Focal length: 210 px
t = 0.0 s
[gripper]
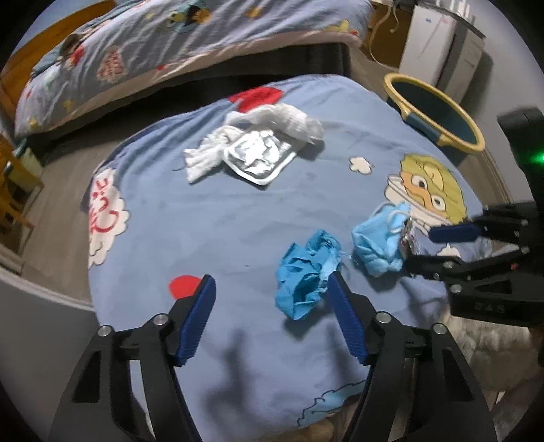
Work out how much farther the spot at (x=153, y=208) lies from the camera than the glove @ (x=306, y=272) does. 6.2 centimeters
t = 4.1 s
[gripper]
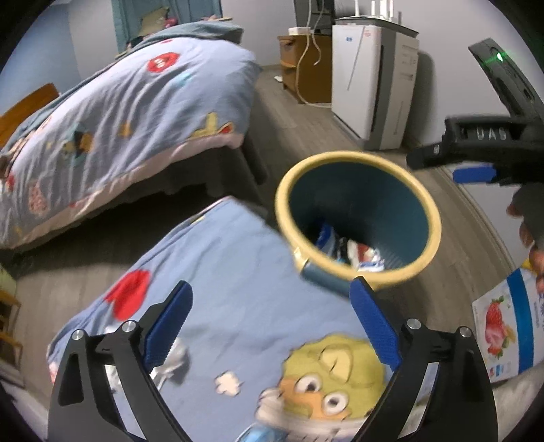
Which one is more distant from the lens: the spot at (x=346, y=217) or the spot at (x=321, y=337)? The spot at (x=346, y=217)
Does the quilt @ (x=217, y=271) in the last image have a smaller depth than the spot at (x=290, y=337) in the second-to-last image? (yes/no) No
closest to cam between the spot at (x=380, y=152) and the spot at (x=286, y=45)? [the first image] The spot at (x=380, y=152)
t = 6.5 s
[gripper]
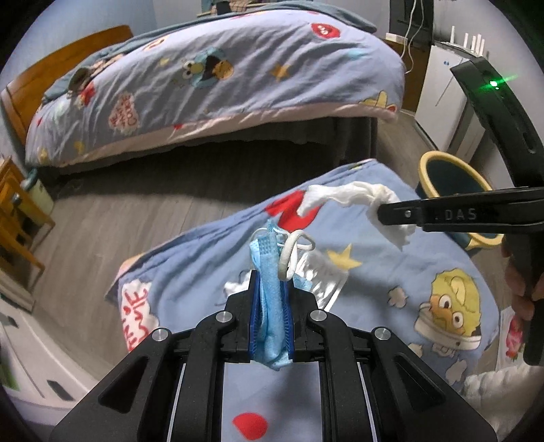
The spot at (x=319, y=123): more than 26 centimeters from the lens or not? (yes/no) Yes
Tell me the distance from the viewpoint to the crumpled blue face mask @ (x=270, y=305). 9.3 centimeters
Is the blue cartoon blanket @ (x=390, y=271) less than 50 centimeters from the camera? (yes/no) Yes
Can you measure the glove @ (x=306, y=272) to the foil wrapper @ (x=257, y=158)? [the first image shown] 13.9 centimeters
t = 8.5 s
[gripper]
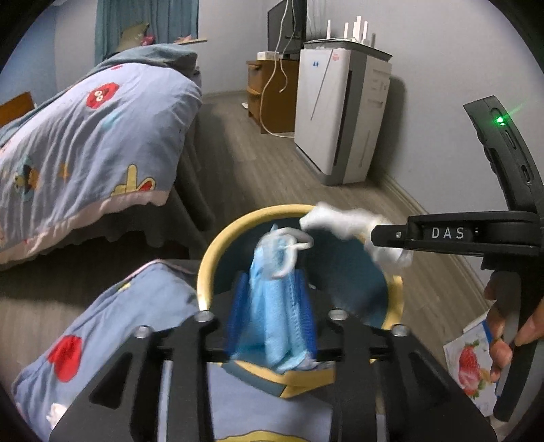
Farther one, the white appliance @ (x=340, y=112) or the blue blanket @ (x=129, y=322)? The white appliance
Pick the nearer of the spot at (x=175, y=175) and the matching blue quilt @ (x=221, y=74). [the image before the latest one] The matching blue quilt @ (x=221, y=74)
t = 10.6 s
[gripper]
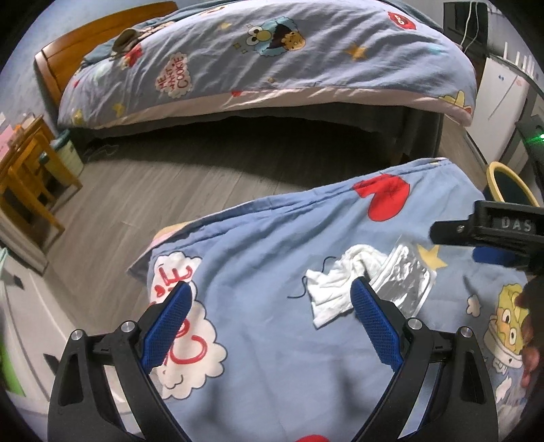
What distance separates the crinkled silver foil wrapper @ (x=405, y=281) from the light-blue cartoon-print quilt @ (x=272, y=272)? 13.2 centimeters
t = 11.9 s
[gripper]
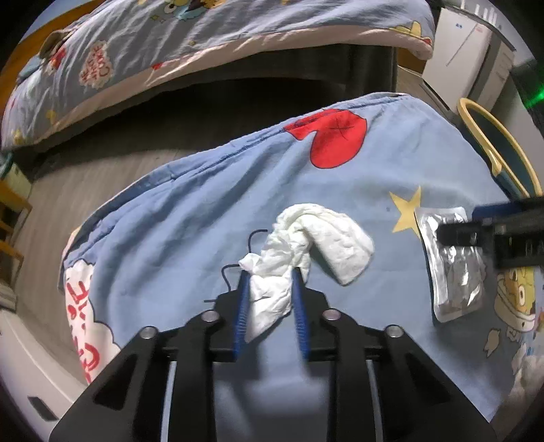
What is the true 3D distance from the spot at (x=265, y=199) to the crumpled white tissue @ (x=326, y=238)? 5.0 centimeters
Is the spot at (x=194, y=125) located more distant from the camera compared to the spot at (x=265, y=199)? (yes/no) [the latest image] Yes
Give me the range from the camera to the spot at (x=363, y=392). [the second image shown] 15.4 centimeters
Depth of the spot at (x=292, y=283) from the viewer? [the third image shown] 10.3 centimeters
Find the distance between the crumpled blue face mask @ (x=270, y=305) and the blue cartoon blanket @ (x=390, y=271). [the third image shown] 22.3 centimeters
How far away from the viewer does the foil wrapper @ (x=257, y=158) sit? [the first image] 22.4 centimeters
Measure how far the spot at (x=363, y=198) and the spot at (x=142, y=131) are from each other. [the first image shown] 32.3 centimeters
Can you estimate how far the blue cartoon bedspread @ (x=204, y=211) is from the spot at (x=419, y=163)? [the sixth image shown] 20.3 centimeters
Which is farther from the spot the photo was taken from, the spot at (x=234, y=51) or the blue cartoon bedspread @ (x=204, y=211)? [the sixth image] The spot at (x=234, y=51)
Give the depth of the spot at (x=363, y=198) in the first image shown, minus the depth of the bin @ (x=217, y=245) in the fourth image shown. -5.9 centimeters
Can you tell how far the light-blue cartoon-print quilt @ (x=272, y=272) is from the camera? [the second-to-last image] 19.7 centimeters
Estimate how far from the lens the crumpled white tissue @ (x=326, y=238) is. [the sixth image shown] 12.0 centimeters
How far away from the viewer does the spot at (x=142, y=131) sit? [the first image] 25.4 centimeters
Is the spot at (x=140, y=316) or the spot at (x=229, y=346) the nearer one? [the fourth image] The spot at (x=229, y=346)
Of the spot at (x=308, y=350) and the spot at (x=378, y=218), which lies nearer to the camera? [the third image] The spot at (x=308, y=350)
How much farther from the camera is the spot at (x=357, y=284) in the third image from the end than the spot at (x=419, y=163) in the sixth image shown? 15.7 centimeters
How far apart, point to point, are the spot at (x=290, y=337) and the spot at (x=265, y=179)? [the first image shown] 16.0 centimeters
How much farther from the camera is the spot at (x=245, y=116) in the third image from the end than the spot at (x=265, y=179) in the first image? 135.3 centimeters
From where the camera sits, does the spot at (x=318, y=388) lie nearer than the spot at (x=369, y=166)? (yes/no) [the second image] Yes
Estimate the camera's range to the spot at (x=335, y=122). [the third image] 48.3 centimeters
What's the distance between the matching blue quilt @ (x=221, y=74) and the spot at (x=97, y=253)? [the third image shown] 70.5 centimeters
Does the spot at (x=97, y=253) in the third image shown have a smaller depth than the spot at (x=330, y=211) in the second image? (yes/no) No
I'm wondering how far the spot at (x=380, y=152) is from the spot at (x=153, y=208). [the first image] 29.2 centimeters
